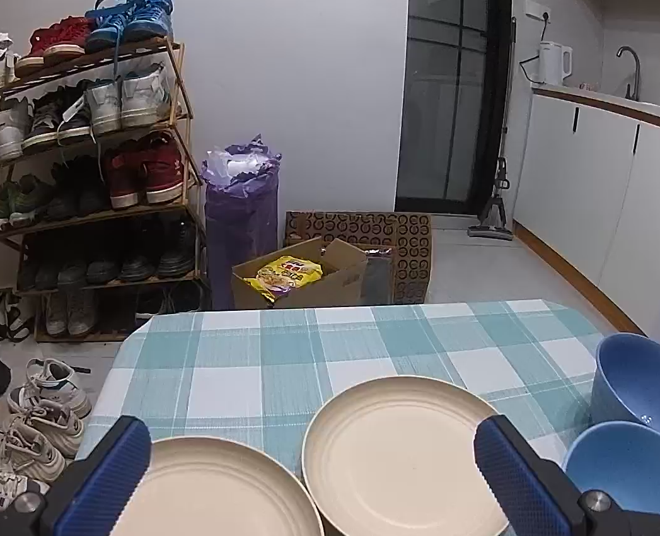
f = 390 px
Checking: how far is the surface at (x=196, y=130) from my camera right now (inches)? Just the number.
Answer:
42.1
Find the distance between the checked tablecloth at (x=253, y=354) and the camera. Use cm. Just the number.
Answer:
43.8
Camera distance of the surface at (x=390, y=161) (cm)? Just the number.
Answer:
122.3
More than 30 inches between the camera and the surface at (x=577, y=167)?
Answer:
Yes.
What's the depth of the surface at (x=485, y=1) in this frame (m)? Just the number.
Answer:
1.535
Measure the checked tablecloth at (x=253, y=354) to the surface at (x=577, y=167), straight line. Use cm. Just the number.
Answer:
172.8
